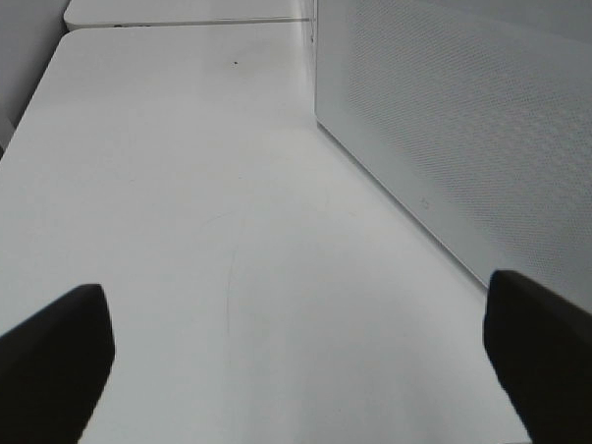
Could you check which is nearer to the camera, pixel x=407, y=139 or the perforated white oven wall at x=479, y=118? The perforated white oven wall at x=479, y=118.
What's the z-distance of pixel x=582, y=51 from the camera? 9.8 in.
Depth of pixel x=108, y=312 from the viewer? 4.7 in.
how far away is pixel x=547, y=63 from the camera in this shot 10.6 in.
